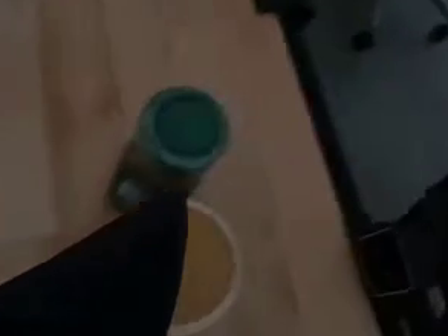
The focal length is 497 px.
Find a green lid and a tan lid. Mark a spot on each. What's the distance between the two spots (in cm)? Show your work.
Green lid: at (182, 130), depth ≈ 24.7 cm
Tan lid: at (204, 268), depth ≈ 21.6 cm
Gap in the image plane ≈ 6.1 cm
Depth gap = 24.7 − 21.6 = 3.1 cm
Distance = √(gap in the image plane² + depth gap²) = √(6.1² + 3.1²) = 6.8 cm
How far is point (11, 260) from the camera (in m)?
0.288
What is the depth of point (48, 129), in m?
0.328
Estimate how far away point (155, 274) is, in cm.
8.4
